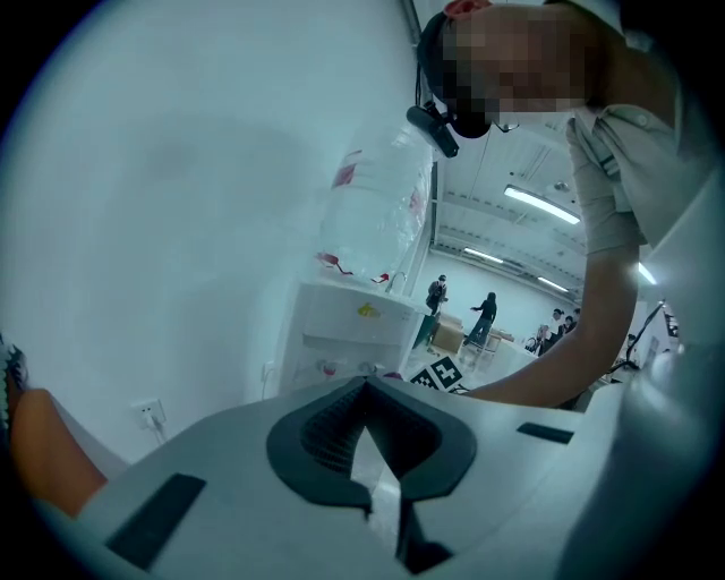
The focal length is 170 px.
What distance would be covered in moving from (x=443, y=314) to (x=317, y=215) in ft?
12.821

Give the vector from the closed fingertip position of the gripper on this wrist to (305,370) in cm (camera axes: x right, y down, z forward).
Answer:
(-12.9, 12.3, 23.3)

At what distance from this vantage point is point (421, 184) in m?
0.399

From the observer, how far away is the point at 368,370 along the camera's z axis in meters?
0.412

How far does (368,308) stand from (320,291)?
10.7 centimetres

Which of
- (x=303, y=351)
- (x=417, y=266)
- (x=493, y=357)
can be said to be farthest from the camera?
(x=417, y=266)

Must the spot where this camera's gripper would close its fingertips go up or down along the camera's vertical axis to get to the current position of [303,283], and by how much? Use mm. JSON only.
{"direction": "up", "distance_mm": 65}

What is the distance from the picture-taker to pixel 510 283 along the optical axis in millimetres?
4364

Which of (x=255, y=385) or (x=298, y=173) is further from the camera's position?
(x=255, y=385)

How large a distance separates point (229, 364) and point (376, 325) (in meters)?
0.492

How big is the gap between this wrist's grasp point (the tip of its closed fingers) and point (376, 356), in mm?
314

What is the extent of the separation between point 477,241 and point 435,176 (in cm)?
259.0

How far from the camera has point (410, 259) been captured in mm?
3078

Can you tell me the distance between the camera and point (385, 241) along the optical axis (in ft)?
1.294

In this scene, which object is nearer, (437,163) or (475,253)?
(437,163)

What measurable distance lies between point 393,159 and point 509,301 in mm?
6052

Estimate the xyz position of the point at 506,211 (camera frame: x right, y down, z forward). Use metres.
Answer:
(2.713, -1.474, 2.431)

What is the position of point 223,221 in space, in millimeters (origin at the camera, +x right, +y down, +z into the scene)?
(-333, -168, 333)

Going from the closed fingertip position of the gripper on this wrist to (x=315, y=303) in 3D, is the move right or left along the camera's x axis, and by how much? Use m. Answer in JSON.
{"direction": "left", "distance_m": 0.092}

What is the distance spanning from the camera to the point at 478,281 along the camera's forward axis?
4.746 m

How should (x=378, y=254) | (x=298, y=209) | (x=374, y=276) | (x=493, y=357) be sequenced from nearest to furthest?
(x=378, y=254) → (x=374, y=276) → (x=298, y=209) → (x=493, y=357)

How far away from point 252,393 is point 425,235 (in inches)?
168.79

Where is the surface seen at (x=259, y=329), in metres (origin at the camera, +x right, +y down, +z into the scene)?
(-0.350, 0.135, 0.536)

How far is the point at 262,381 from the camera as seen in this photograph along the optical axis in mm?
597

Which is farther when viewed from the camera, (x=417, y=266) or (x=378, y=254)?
(x=417, y=266)

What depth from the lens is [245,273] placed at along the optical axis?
433 millimetres

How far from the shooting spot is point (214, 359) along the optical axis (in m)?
0.396
